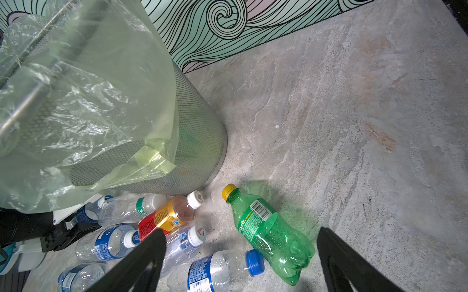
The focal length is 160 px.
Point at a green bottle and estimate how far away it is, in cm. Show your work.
Pixel: (270, 235)
Opposite edges: (251, 245), (280, 215)
Apparent span = √((280 - 251)² + (245 - 215)²) = 42 px
Physical span ≈ 5.9 cm
Distance from the camera = focal length × physical span / apparent span = 160 × 5.9 / 42 = 22.5 cm
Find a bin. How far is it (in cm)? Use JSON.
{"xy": [197, 131], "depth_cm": 28.1}
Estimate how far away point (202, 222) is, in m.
0.339
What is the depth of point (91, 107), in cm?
13.4
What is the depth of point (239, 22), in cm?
45.4
